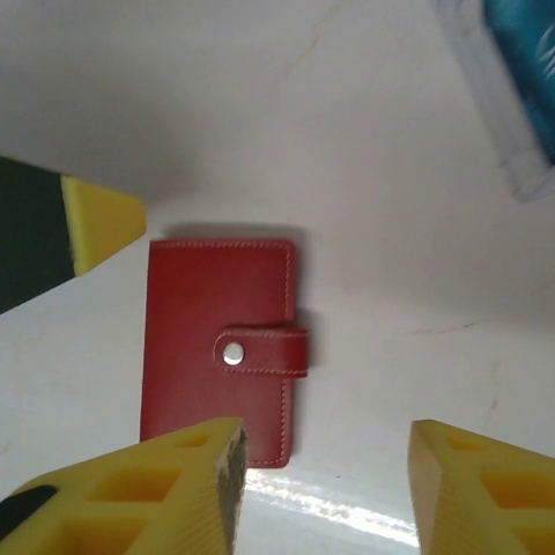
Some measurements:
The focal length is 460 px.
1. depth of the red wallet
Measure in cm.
20.6 cm
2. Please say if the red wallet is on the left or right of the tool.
Left
